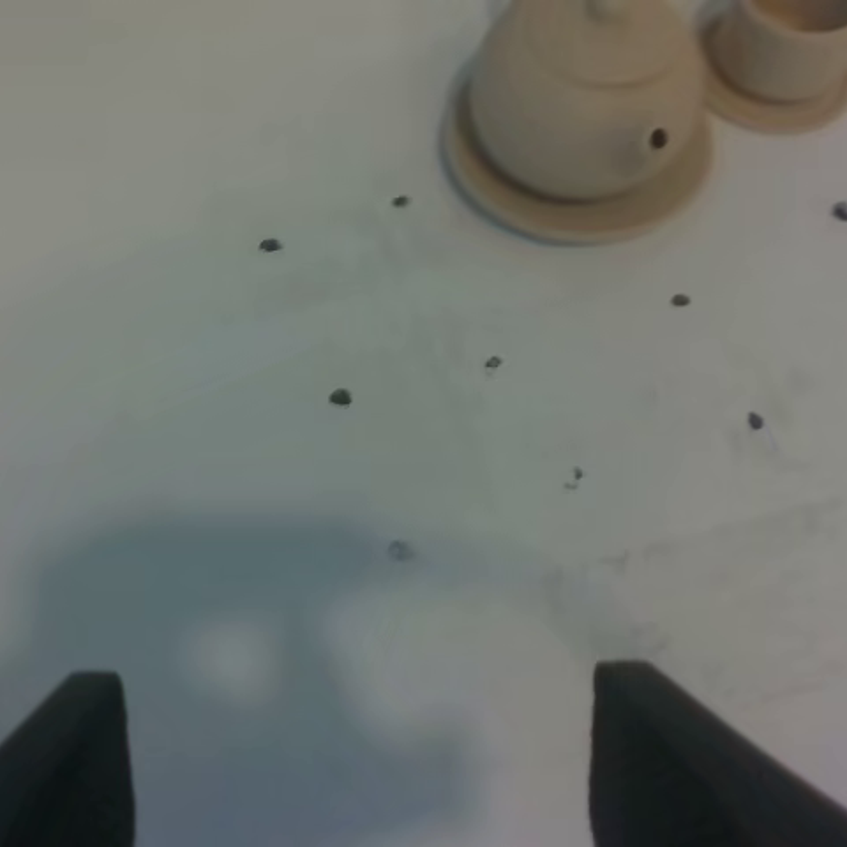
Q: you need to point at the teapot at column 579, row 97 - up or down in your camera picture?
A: up
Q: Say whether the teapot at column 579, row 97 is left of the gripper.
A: nope
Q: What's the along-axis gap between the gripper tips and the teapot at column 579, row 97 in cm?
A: about 29cm
